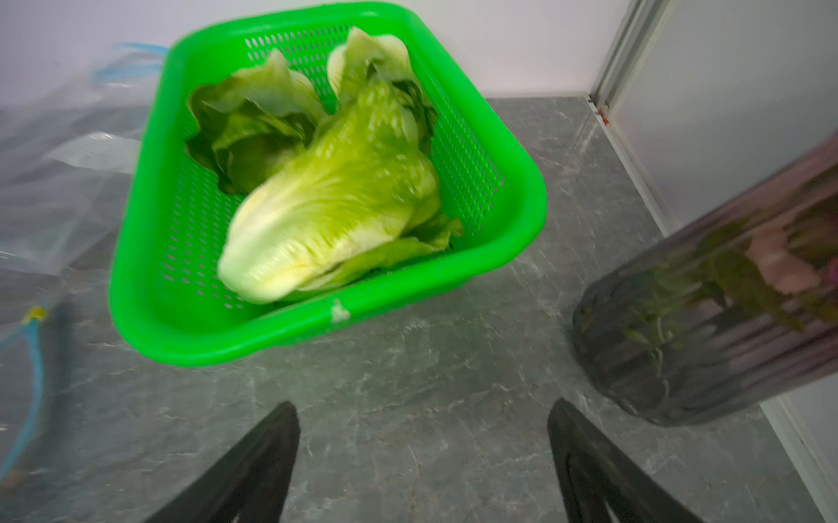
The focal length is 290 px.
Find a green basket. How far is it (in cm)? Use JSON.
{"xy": [187, 322], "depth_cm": 17.0}
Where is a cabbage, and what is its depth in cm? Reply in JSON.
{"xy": [260, 113], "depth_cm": 23.7}
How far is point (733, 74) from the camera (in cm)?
29.4
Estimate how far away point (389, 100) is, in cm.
17.3
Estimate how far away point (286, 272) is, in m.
0.203
